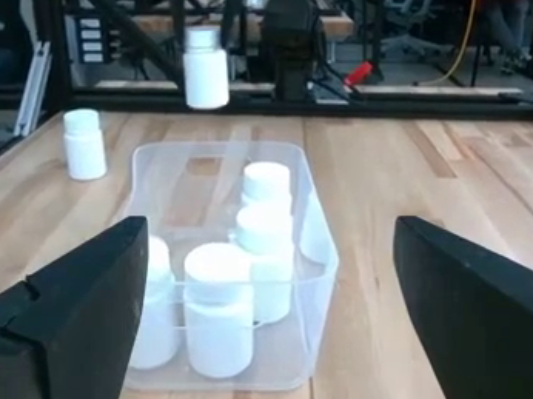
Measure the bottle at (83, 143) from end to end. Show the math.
Physical size ≈ 7.6 cm
Endpoints: (80, 109), (88, 179)
Size in pixels = √((88 − 80)² + (179 − 109)²) = 70 px
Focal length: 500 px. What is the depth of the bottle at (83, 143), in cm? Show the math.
Depth = focal length × physical size ÷ size in pixels = 500 × 7.6 ÷ 70 = 54.3 cm
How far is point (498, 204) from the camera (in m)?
0.484
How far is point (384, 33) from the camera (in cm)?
374.4
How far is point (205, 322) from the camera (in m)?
0.260
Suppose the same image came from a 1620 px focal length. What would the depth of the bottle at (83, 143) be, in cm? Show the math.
Depth = focal length × physical size ÷ size in pixels = 1620 × 7.6 ÷ 70 = 175.9 cm
